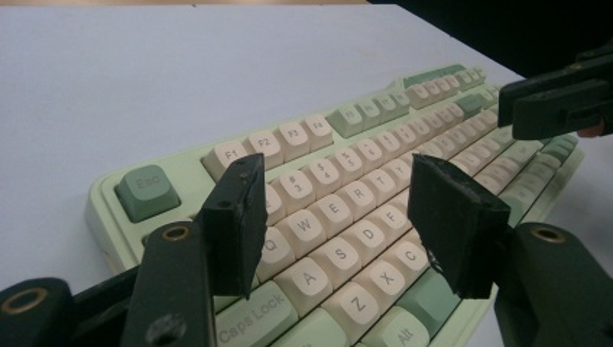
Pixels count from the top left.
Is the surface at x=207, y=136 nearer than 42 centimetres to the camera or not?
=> yes
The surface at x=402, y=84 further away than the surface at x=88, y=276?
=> yes
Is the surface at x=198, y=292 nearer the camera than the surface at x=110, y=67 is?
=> yes
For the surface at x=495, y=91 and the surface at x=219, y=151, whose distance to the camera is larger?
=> the surface at x=495, y=91
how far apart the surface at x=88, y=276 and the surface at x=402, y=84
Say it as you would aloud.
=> twenty-five centimetres
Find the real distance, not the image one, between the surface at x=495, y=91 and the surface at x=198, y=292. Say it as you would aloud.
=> thirty-three centimetres
